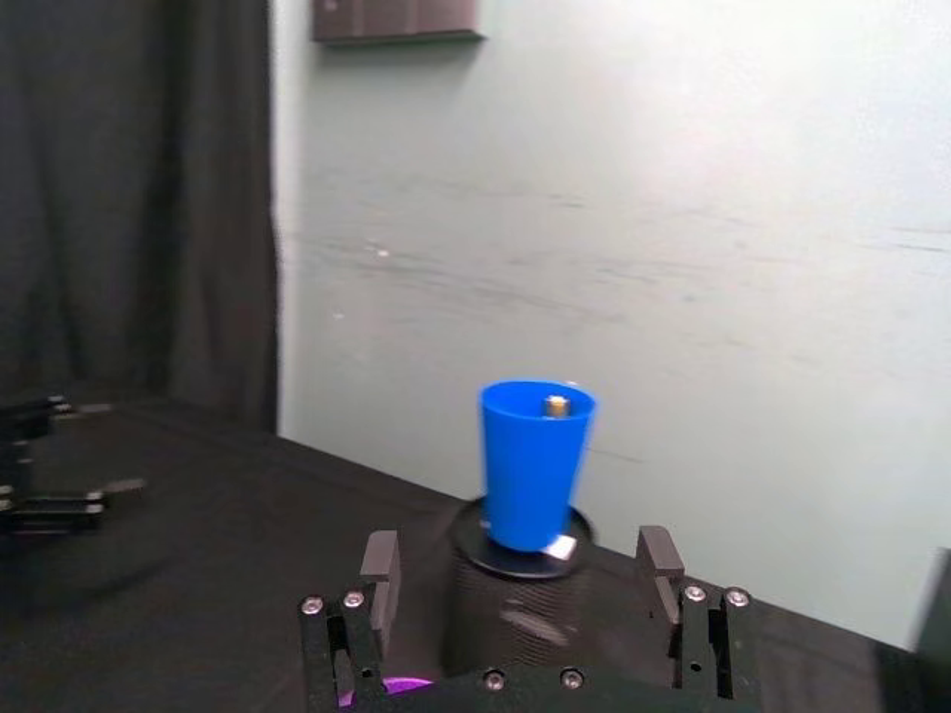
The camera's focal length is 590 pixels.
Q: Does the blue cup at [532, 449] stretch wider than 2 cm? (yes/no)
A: yes
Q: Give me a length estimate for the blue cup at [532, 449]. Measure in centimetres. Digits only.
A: 9.5
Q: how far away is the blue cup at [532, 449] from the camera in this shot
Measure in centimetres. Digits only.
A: 29.1
